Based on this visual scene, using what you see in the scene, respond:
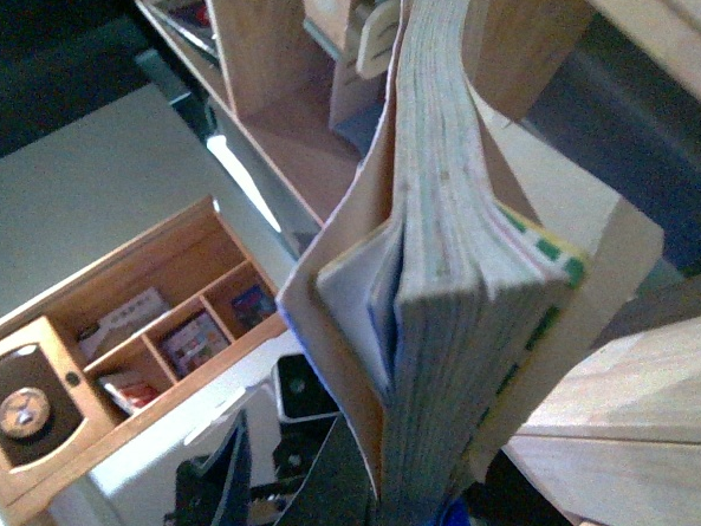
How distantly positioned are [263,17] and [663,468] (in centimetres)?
69.3

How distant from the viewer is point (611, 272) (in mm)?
62

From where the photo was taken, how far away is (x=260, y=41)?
69.0 cm

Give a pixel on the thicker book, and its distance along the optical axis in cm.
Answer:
(450, 283), 5.8 cm

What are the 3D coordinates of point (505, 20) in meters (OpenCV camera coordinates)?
(0.111, -0.174, 0.340)

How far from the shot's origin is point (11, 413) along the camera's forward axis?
1.479 m

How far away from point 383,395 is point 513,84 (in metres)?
0.483

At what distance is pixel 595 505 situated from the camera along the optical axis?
0.546m

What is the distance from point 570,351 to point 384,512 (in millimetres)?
38

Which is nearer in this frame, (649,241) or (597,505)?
(649,241)

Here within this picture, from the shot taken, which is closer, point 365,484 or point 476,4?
point 365,484

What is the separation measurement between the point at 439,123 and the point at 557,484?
67.4 cm

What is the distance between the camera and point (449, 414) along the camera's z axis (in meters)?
0.064

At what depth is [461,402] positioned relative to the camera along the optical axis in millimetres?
63

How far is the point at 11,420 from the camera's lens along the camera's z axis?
4.828 ft

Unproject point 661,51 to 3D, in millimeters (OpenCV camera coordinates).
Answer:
(130, -88, 196)

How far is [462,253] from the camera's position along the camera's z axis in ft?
0.197

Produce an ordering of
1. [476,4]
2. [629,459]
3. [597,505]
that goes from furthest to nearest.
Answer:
[597,505], [629,459], [476,4]
